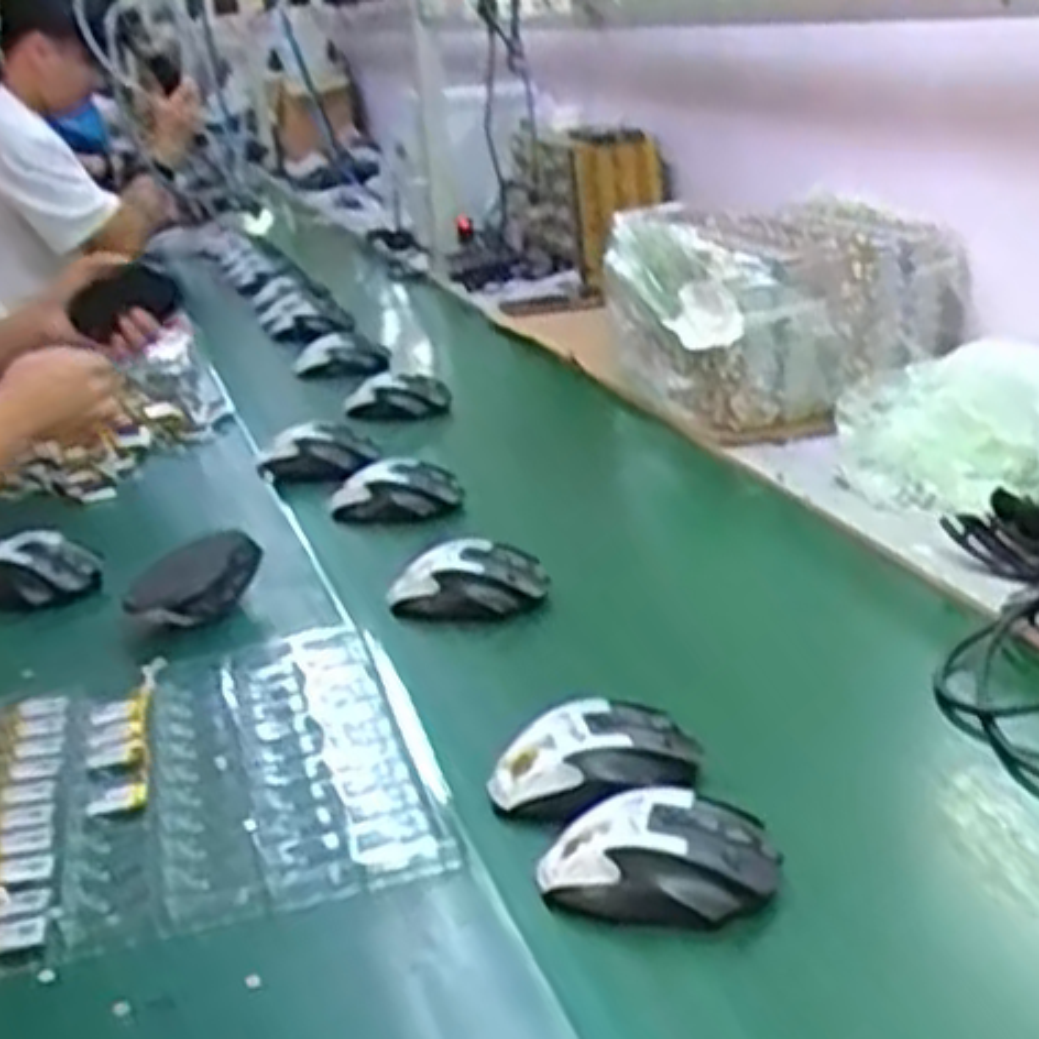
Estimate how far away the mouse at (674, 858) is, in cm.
71.6
